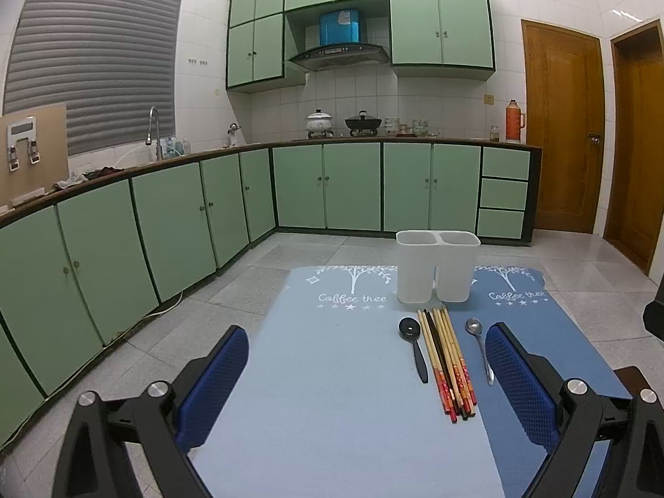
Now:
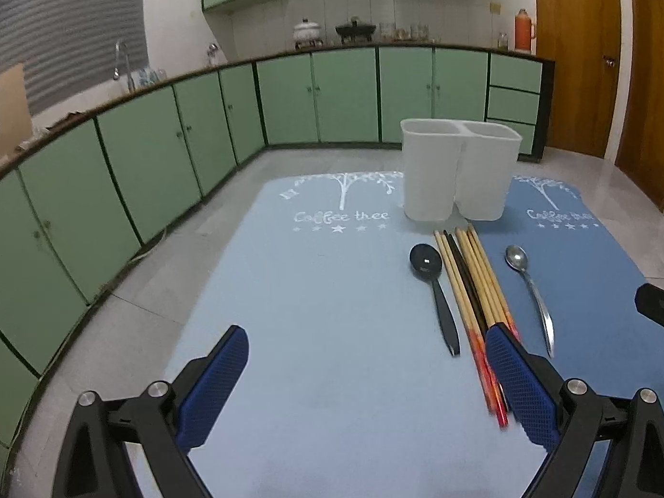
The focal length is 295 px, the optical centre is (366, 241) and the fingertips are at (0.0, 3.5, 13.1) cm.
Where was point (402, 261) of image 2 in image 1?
[393, 329]
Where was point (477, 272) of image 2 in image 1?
[444, 336]
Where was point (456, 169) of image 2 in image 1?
[434, 268]
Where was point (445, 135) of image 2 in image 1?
[425, 245]
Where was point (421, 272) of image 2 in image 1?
[406, 335]
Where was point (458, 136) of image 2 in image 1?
[434, 245]
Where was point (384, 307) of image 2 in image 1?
[380, 356]
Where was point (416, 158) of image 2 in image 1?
[405, 261]
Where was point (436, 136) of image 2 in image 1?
[419, 246]
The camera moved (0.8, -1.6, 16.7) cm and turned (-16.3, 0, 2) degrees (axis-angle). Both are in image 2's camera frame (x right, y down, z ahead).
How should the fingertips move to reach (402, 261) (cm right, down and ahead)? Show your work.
Same point in image 1: (393, 329)
Lens distortion: too large to triangulate
Depth by eye ≈ 32.7 cm
Right of the camera = (x - centre x) * depth / focal length = (402 - 366) * 32.7 / 295 = 4.0 cm
Down from the camera = (y - centre y) * depth / focal length = (261 - 241) * 32.7 / 295 = 2.2 cm
Offset = (right, down, depth) - fingertips = (4.0, 2.2, 32.7) - (0.0, 3.5, 13.1) = (4.0, -1.3, 19.6) cm
Would the fingertips close on that exact spot? no
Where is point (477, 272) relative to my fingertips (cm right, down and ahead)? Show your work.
Same point in image 1: (444, 336)
Lens distortion: small
Corrected for the turn = (444, 336) rotated by (16.3, 0, -2) degrees = (442, 246)
Disparity in x = 442 - 477 = -35 px
Pixels from centre = 442 - 366 = 76 px
Depth = (focal length * move right - pixels from centre * move ahead) / disparity = (295 * 0.8 - 76 * 16.7) / (-35) = (236 - 1269.2) / (-35) = -1033.2 / (-35) = 29.5 cm
Right of the camera ≈ 11.7 cm
Down from the camera ≈ 3.3 cm
Offset = (right, down, depth) - fingertips = (11.7, 3.3, 29.5) - (0.0, 3.5, 13.1) = (11.7, -0.2, 16.4) cm
Would the fingertips close on that exact spot? no
